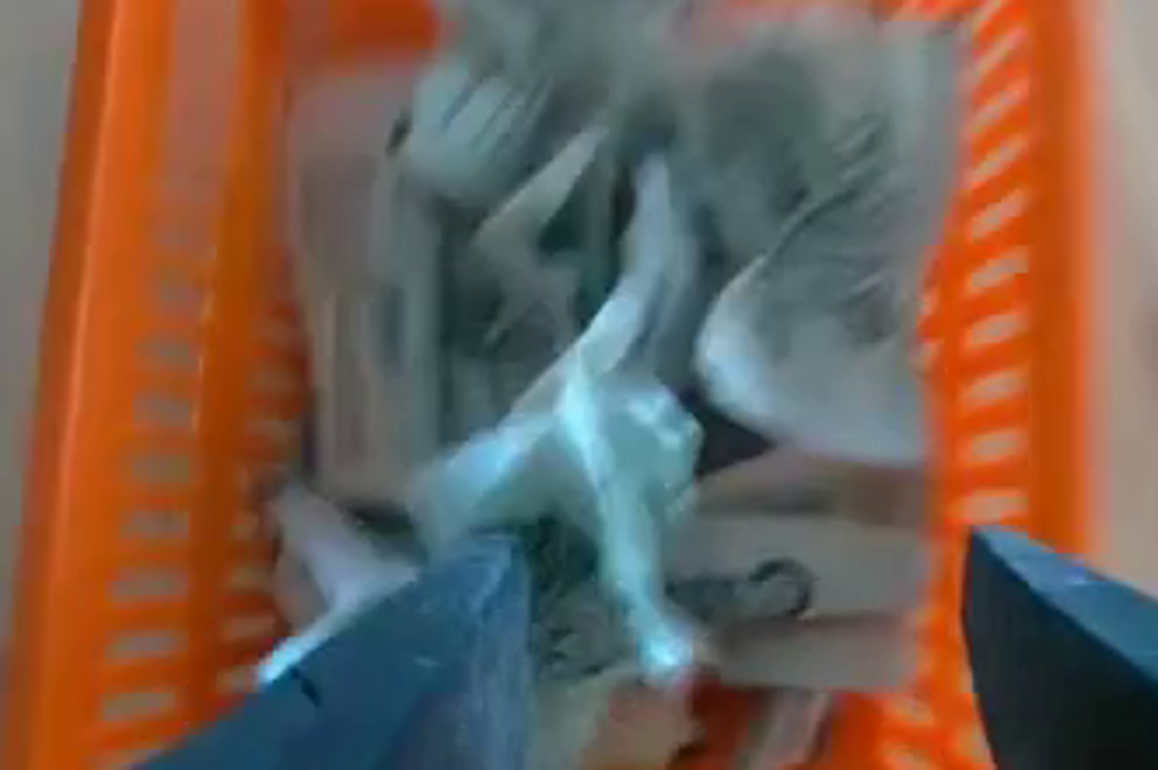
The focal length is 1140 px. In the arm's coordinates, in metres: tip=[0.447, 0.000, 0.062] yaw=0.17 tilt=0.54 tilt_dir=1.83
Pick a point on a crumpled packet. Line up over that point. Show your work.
Crumpled packet: at (596, 484)
Going straight down, the gripper lands at: (748, 572)
Offset right in the picture: about -0.019 m
Offset up in the picture: about 0.009 m
Picture right, in the arm's axes = (cos(yaw), sin(yaw)) = (cos(0.17), sin(0.17)) = (0.986, 0.169)
Picture up, in the arm's axes = (-sin(yaw), cos(yaw)) = (-0.169, 0.986)
Move = offset right * picture right + offset up * picture up = -0.019 * (0.986, 0.169) + 0.009 * (-0.169, 0.986) = (-0.020, 0.006) m
Goal = tip + move = (0.447, 0.000) + (-0.020, 0.006) = (0.427, 0.006) m
Distance to move = sqrt((-0.020)^2 + 0.006^2) = 0.021 m
Lined up to begin with (within 0.02 m)? 0.021 >= 0.02, so no
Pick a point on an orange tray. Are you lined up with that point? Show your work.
Orange tray: at (572, 267)
Going straight down, the gripper lands at: (748, 572)
Offset right in the picture: about -0.024 m
Offset up in the picture: about 0.040 m
Picture right, in the arm's axes = (cos(yaw), sin(yaw)) = (cos(0.17), sin(0.17)) = (0.986, 0.169)
Picture up, in the arm's axes = (-sin(yaw), cos(yaw)) = (-0.169, 0.986)
Move = offset right * picture right + offset up * picture up = -0.024 * (0.986, 0.169) + 0.040 * (-0.169, 0.986) = (-0.030, 0.035) m
Goal = tip + move = (0.447, 0.000) + (-0.030, 0.035) = (0.417, 0.035) m
Distance to move = sqrt((-0.030)^2 + 0.035^2) = 0.046 m
Lined up (within 0.02 m)? 0.046 >= 0.02, so no
